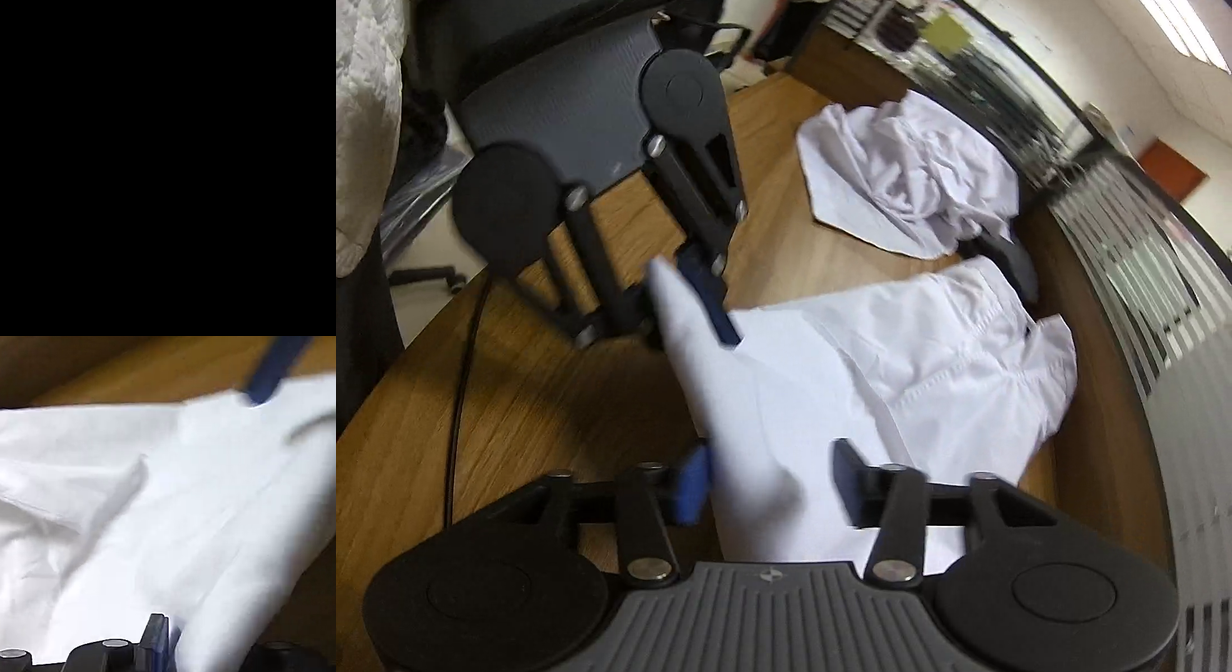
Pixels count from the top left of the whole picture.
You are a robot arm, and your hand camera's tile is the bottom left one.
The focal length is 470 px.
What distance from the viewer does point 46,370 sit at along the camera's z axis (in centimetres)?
42.8

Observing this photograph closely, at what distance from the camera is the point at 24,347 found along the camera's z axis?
0.410 meters

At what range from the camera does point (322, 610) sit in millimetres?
194

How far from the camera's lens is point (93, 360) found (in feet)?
1.429

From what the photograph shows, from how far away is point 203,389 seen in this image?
35.4 centimetres

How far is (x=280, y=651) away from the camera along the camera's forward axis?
3.91 inches

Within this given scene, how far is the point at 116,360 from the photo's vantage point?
0.438 m

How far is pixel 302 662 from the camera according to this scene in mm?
90

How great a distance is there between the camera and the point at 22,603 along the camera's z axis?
0.240 m
